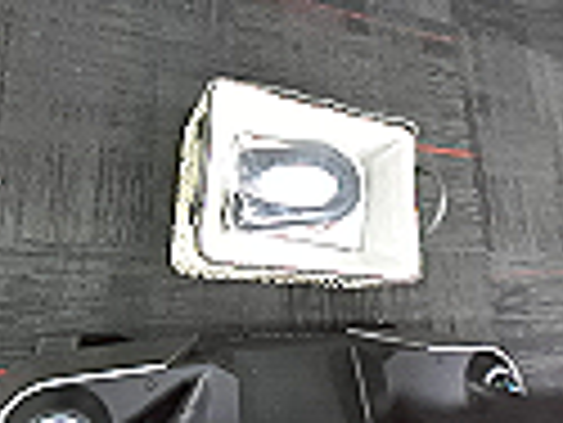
Prompt: how about the spot at pixel x=33, y=281, is it farther than 1000 mm from the camera
(Y/N)
Response: N.

Prompt: What's the difference between how far the spot at pixel x=547, y=285 is and how far the spot at pixel x=425, y=380 is from the camera, in mm? Answer in a sentence.
Response: Measured from the camera, the spot at pixel x=547, y=285 sits behind the spot at pixel x=425, y=380 by 543 mm.

Prompt: Judging by depth only, is the spot at pixel x=105, y=330 nearer to the viewer than the spot at pixel x=322, y=299? (Y/N)
Response: Y.

Prompt: How far is the spot at pixel x=452, y=263 from where the picture was taken, in mm? Answer in a sentence.
Response: The spot at pixel x=452, y=263 appears at a camera distance of 959 mm.

Prompt: What's the z-distance of the spot at pixel x=529, y=348 from the camera, in mm? Answer in a sentence.
Response: The spot at pixel x=529, y=348 has a depth from the camera of 996 mm.

Prompt: How far is it from the spot at pixel x=452, y=263 over to the spot at pixel x=105, y=330, in mm? Answer in a sentence.
Response: The spot at pixel x=452, y=263 and the spot at pixel x=105, y=330 are 760 mm apart.

